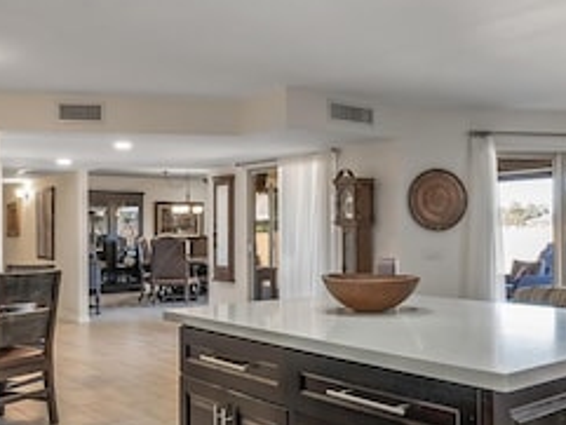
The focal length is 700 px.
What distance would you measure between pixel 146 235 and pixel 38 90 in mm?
7758

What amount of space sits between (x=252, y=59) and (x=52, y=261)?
717 cm

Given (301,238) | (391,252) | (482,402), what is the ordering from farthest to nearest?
(301,238), (391,252), (482,402)

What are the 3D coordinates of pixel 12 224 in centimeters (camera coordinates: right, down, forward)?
(-442, 19, 1258)

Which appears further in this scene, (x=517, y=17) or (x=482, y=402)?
(x=517, y=17)

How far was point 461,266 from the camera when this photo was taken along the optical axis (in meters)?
6.68

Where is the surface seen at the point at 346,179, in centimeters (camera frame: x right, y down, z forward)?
(63, -31, 662)

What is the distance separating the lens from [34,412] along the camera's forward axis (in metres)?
5.22

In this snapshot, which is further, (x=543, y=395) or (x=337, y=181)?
(x=337, y=181)

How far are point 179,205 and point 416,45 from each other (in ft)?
32.3

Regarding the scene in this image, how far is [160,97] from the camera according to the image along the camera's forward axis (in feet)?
20.0

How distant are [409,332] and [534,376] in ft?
2.04

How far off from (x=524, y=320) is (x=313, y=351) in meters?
0.83

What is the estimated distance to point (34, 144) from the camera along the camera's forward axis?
738cm

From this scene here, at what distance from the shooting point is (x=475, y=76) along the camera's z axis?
16.6 feet

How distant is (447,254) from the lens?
6624mm

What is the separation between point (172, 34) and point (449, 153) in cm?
337

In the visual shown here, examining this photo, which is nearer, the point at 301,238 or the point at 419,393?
the point at 419,393

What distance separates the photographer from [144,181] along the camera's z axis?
13.4m

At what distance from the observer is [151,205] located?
1349 cm

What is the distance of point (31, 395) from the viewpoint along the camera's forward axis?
15.3 feet

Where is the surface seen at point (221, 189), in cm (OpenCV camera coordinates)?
(-76, -32, 967)

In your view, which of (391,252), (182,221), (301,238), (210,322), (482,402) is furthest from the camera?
(182,221)
